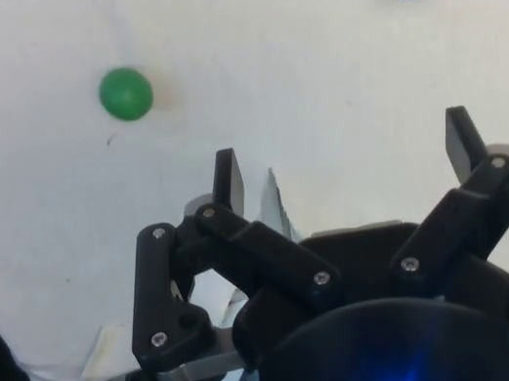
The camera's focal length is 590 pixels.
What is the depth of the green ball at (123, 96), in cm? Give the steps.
Actual size ~ 4.2 cm
Edge pixels: (109, 111), (144, 76)
Size in the image = sqrt((144 - 109)**2 + (111 - 76)**2) = 49 px
Distance = focal length * actual size / size in the image = 590 * 4.2 / 49 = 50.6 cm
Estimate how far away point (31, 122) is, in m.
0.554
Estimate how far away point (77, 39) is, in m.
0.500
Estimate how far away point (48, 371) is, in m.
0.820
